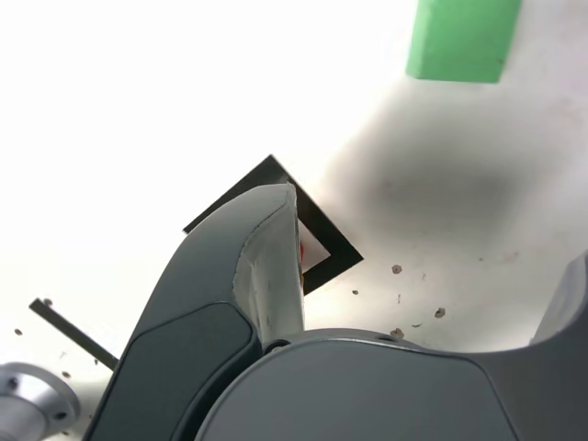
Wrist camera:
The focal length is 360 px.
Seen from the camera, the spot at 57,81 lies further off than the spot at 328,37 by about 3.2 centimeters.
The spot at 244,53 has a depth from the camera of 22.1 centimeters.
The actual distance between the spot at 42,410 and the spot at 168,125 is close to 34.8 centimeters.
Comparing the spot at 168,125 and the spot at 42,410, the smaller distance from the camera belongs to the spot at 168,125.
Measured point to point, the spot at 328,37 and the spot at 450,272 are 18.7 centimeters apart.
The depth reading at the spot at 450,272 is 27.0 centimeters.
